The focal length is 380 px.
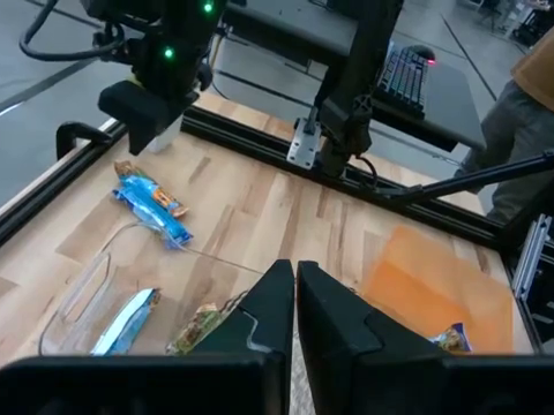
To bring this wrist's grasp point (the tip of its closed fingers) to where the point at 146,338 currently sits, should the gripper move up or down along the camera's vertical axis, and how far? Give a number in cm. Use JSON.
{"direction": "down", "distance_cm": 12.1}

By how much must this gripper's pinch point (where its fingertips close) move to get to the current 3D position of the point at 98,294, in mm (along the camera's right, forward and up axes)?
(-209, 305, -79)

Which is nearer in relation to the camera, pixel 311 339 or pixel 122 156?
pixel 311 339

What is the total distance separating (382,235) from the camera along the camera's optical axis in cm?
65.0

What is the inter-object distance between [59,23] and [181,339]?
10.012 feet

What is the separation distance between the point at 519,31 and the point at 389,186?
5.630 meters

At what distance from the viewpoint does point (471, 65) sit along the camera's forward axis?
4060 millimetres

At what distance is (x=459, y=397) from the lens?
0.119 feet

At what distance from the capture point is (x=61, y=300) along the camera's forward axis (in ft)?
1.301

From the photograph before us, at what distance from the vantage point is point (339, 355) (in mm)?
65

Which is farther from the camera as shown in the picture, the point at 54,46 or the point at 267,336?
the point at 54,46

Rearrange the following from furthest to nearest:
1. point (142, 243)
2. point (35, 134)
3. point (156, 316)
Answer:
point (35, 134)
point (142, 243)
point (156, 316)

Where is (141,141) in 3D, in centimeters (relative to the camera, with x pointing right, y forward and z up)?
(-15.7, 42.5, 7.7)

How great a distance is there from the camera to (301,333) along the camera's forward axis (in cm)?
9.5

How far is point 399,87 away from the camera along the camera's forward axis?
93.9 cm

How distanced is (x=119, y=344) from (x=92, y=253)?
0.461 ft

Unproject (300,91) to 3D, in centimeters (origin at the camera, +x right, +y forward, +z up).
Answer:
(17.5, 284.1, 87.6)

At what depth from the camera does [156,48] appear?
373mm

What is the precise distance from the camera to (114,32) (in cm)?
38.0

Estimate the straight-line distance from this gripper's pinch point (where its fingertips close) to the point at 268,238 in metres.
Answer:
0.456

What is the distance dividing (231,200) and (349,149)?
0.748ft

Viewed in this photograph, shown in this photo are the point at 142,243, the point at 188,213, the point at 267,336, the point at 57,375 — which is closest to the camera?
the point at 57,375

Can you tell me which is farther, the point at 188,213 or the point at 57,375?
the point at 188,213

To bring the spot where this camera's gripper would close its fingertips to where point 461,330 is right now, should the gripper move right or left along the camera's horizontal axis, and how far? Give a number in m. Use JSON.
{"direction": "right", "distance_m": 0.240}

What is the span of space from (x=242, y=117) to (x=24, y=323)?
1.833 ft

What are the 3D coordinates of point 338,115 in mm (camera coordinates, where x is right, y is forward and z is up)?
(100, 616, 150)

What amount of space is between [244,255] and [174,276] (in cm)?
10.4
